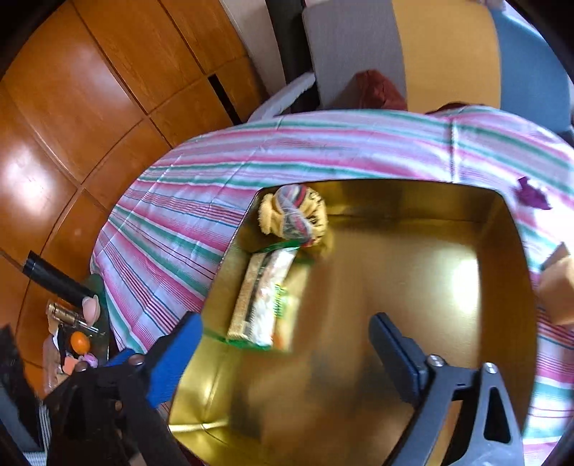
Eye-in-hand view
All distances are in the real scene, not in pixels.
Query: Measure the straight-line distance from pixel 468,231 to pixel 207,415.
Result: Roughly 0.335 meters.
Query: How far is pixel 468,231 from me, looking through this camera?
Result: Roughly 0.176 meters.
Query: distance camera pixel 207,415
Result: Roughly 0.168 meters.
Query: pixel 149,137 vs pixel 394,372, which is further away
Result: Pixel 149,137.
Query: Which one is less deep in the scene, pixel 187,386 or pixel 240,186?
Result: Pixel 187,386.
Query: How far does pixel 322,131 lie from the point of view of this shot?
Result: Roughly 0.358 meters.
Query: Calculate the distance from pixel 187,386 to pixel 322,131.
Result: Roughly 0.425 meters.
